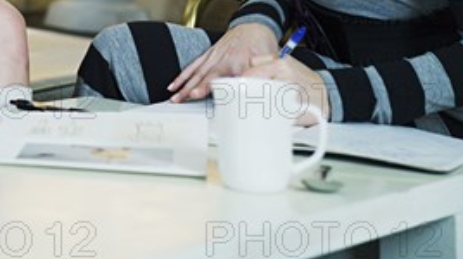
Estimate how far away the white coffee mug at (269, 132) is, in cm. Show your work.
Edge pixels: (268, 79), (268, 193)
Actual size ≈ 10.3 cm
Size in pixels = 193 - 79 = 114 px
Focal length ≈ 1470 px
Depth = focal length * actual size / size in pixels = 1470 * 10.3 / 114 = 132.8 cm
